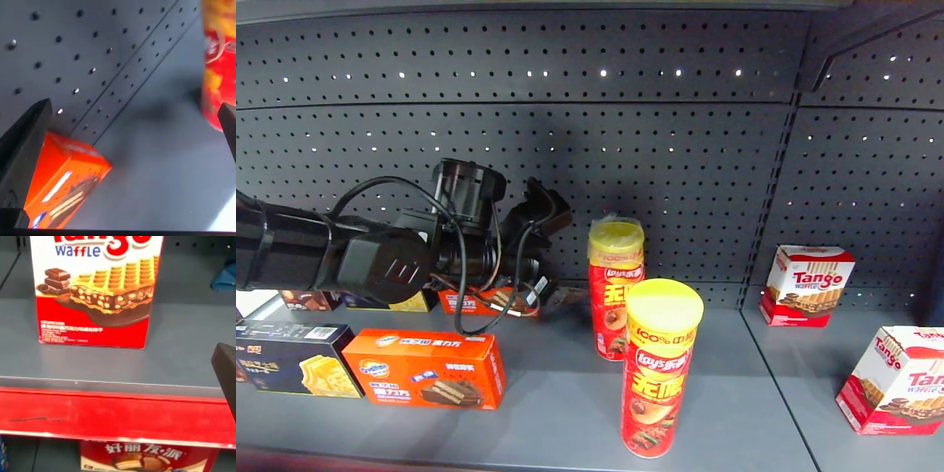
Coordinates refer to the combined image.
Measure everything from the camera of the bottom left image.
Please tell me whether point [208, 247] or point [23, 388] is farther from the camera.
A: point [23, 388] B: point [208, 247]
B
Please report the distance between the lens and the wafer box located at [96, 266].
A: 27.0 centimeters B: 15.1 centimeters
A
Range to point [53, 330]?
A: 69.3 centimeters B: 45.7 centimeters C: 19.8 centimeters D: 30.1 centimeters
D
How far from the camera would you say point [8, 396] is?
A: 25.1 centimeters B: 49.1 centimeters C: 6.6 centimeters D: 12.9 centimeters
A
I want to know how far point [209, 378] is from the camera.
A: 58.9 centimeters B: 85.3 centimeters C: 40.7 centimeters D: 28.1 centimeters
D
